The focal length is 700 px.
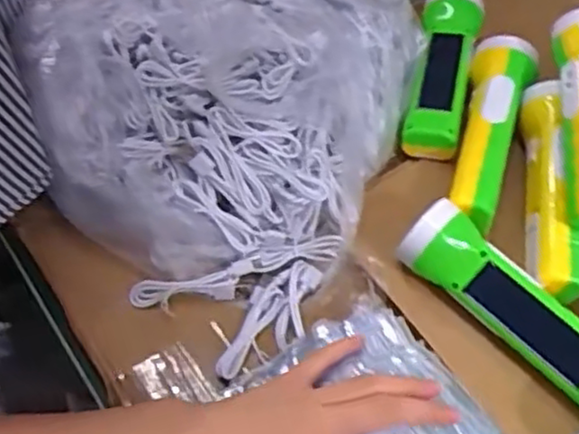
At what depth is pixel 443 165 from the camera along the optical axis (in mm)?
548

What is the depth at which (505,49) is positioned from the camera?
562 mm

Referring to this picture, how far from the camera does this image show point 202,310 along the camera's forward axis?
49.6 centimetres

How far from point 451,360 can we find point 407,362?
4.9 centimetres

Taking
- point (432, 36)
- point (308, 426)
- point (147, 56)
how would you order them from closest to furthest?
point (308, 426) < point (147, 56) < point (432, 36)

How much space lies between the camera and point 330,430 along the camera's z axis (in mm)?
398

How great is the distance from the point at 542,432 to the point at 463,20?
342mm

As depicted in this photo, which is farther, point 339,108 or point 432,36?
point 432,36

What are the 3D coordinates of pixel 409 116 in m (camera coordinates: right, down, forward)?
(0.093, -0.078, 0.546)

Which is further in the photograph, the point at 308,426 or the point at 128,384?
the point at 128,384

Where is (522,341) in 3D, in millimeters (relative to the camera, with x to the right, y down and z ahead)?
(151, 81, 459)

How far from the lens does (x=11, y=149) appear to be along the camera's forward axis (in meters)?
0.45

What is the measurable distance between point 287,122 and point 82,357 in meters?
0.23

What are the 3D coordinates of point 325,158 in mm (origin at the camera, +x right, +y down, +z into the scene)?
(28, -45, 534)

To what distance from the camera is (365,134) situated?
53.0 cm

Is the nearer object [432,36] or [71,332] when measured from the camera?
[71,332]

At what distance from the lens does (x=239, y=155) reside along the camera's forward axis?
0.51m

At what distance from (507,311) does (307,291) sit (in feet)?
0.44

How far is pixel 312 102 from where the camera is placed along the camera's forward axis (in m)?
0.51

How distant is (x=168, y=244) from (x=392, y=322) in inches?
6.66

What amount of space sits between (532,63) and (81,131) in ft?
1.16

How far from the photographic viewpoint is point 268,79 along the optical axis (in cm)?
53.3

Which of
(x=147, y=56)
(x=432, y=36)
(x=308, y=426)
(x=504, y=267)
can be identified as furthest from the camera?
(x=432, y=36)
